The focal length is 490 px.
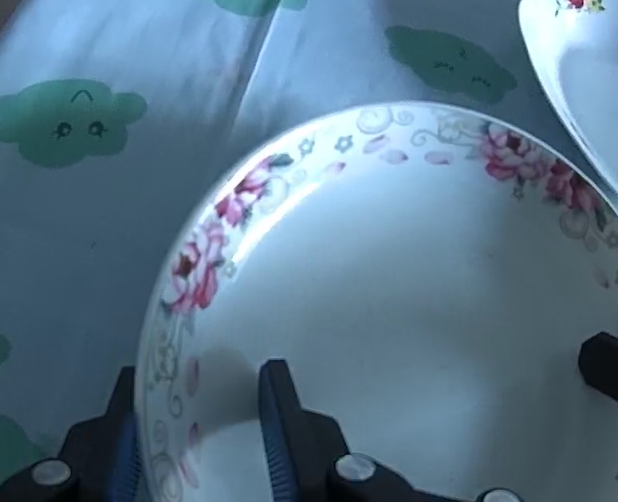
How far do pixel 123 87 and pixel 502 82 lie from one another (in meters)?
0.187

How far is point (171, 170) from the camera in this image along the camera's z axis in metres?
0.182

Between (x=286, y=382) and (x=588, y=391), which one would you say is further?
(x=588, y=391)

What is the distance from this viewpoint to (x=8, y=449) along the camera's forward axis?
5.44 inches

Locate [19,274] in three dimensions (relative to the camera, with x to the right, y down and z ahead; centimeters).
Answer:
(-10.6, 0.9, 15.8)

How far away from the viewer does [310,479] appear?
7.7 cm

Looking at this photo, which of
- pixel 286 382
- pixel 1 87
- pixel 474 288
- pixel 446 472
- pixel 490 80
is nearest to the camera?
pixel 286 382

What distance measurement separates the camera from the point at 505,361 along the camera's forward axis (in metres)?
0.151

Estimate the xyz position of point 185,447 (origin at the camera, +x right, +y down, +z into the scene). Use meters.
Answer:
(-0.028, 0.047, 0.107)

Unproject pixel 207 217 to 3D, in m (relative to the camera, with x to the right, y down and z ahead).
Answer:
(-0.025, -0.009, 0.121)

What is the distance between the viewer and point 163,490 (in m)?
0.092

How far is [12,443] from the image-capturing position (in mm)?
139

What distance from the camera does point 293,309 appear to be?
13.9cm

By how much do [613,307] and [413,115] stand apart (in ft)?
0.328

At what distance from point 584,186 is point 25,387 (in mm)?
211

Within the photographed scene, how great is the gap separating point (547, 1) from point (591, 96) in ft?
0.195

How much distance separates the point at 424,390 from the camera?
0.470ft

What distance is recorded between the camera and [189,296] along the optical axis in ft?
0.386

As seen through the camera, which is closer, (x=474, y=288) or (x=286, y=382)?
(x=286, y=382)

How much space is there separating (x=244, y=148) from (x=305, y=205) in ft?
0.188

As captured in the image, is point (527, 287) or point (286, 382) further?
point (527, 287)

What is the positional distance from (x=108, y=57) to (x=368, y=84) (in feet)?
0.386

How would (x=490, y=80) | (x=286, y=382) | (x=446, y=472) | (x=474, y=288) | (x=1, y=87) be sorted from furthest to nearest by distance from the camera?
(x=490, y=80) → (x=1, y=87) → (x=474, y=288) → (x=446, y=472) → (x=286, y=382)
